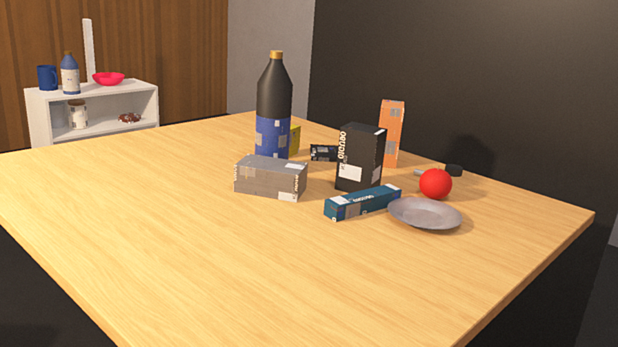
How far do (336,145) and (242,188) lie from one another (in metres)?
0.448

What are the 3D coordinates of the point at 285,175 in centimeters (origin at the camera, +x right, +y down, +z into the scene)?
(-5.3, 0.5, 113.1)

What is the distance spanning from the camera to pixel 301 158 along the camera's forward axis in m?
1.436

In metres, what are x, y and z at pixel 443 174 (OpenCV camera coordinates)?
(0.320, 0.002, 1.194)

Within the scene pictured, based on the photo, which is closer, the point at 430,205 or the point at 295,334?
the point at 295,334

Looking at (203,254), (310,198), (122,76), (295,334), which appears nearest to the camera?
(295,334)

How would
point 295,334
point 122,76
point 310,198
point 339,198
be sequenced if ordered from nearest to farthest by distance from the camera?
point 295,334
point 339,198
point 310,198
point 122,76

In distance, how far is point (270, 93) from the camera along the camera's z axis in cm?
119.8

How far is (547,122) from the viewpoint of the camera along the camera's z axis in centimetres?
147.3

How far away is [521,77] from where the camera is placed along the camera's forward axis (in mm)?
1497

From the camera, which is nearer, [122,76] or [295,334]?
[295,334]

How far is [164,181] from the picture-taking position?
1.208 metres

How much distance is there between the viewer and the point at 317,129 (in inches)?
67.66

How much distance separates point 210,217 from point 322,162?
0.453 meters

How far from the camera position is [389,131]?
1.375 m

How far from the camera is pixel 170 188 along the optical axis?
1.169 meters

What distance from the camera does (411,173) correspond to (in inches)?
54.32

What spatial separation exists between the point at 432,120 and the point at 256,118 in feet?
2.424

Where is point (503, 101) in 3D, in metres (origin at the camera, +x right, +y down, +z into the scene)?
(0.598, -0.222, 1.550)

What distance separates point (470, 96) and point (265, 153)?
2.467 ft

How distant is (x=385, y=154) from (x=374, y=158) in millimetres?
245

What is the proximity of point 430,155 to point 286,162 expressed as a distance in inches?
29.42
